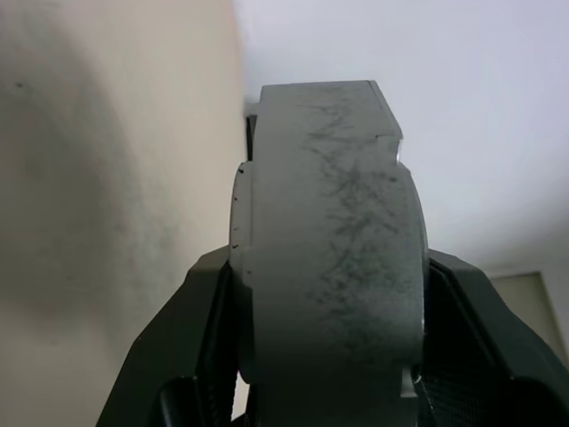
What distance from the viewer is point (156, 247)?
223mm

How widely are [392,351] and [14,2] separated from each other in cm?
14.8

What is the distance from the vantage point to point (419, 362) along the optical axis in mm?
67

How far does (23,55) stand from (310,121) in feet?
0.33

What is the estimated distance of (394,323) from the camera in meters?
0.07

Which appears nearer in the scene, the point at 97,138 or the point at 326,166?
the point at 326,166

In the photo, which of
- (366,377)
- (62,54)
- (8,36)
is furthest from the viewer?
(62,54)

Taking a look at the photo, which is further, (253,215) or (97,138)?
(97,138)

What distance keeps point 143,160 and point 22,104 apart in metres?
0.09

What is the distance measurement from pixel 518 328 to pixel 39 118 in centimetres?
14.5

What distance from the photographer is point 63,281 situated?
0.13 m

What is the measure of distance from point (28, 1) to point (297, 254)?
0.13 meters

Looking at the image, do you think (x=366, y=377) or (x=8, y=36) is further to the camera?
(x=8, y=36)

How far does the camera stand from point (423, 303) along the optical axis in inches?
2.64

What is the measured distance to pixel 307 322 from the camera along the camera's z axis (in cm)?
6.7

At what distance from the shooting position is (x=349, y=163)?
0.263 feet

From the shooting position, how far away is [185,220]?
0.934 ft

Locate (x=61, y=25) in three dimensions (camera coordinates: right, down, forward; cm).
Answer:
(-8.3, -7.0, 14.8)

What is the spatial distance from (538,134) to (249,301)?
40.13 inches

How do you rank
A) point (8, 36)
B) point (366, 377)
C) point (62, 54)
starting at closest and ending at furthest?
point (366, 377) < point (8, 36) < point (62, 54)

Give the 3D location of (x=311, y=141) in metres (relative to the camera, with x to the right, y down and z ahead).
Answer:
(0.006, -0.016, 0.085)

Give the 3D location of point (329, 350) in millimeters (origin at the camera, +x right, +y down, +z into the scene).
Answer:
(8, 23, 66)

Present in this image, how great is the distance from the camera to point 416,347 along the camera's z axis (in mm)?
67
